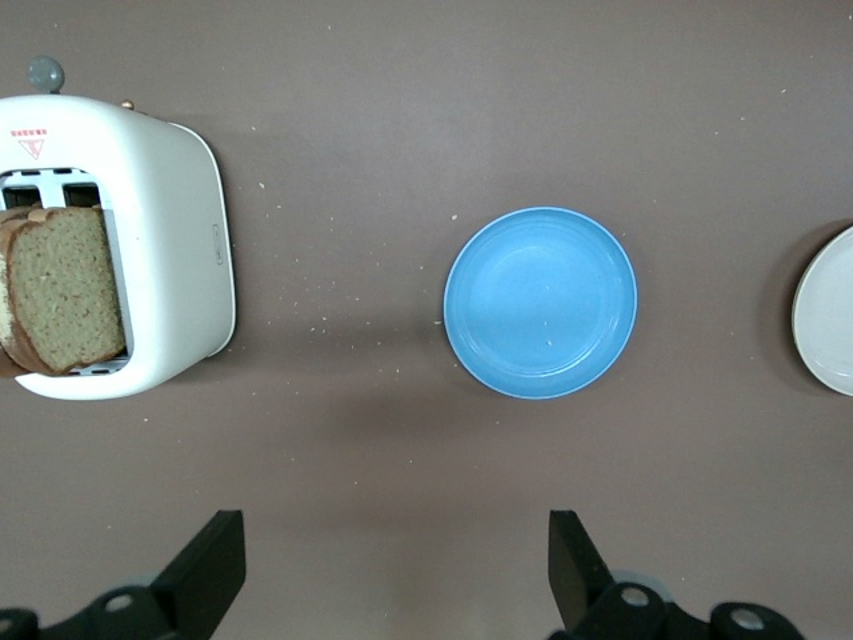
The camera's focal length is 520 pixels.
(1) What would it take, sideways and vertically, for the arm to point at the blue plate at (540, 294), in mm? A rough figure will do. Write numbers in words.
Solution: right: one hundred twenty-four millimetres / up: sixty-two millimetres
(2) right of the claw: the toaster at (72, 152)? Return a boolean.
Solution: false
(3) Would moving the gripper 500 millimetres in its pointing direction leave it still before the toaster? Return a boolean.
Solution: false
